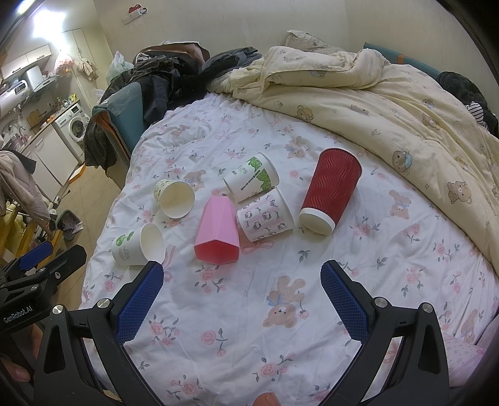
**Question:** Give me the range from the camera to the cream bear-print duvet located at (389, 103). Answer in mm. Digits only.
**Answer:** 388

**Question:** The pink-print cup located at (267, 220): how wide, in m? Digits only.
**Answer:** 0.071

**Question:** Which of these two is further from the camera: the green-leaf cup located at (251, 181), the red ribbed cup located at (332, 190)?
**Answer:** green-leaf cup

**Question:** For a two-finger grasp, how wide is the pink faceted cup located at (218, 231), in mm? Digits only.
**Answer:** 55

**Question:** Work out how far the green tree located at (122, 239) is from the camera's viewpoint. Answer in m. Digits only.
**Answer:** 0.271

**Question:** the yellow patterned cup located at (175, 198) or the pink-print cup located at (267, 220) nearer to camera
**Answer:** pink-print cup

